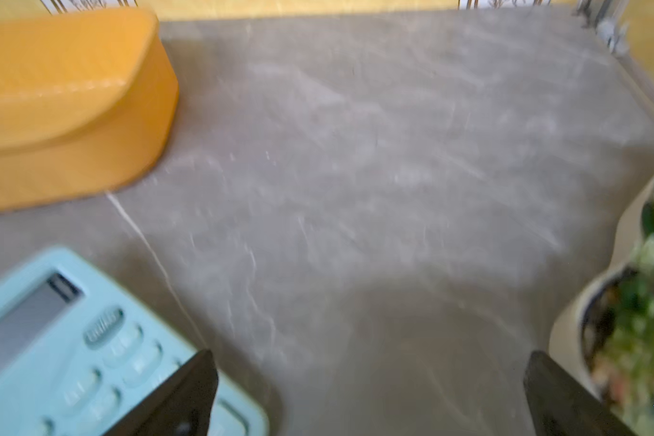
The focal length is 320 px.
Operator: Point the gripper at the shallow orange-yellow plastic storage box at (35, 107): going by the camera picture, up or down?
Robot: up
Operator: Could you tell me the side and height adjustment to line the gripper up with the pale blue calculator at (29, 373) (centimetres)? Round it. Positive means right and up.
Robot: [-15, -5]
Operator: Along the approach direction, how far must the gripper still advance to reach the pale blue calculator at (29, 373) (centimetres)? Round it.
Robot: 3
